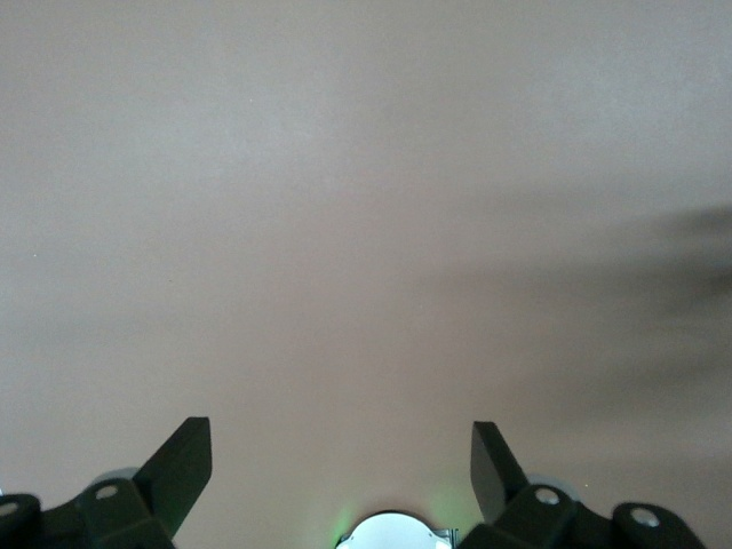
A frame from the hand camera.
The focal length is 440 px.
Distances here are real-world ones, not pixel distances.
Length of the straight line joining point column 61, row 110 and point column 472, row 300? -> ~59.9 centimetres
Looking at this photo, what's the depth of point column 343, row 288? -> ~61.4 centimetres
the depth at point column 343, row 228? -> ~59.2 centimetres
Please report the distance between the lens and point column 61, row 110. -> ~57.2 centimetres
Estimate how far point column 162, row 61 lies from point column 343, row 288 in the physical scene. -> ~36.9 centimetres
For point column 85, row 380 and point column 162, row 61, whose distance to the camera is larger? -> point column 85, row 380
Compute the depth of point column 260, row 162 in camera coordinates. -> ~57.6 centimetres
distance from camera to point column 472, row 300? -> ~60.9 centimetres
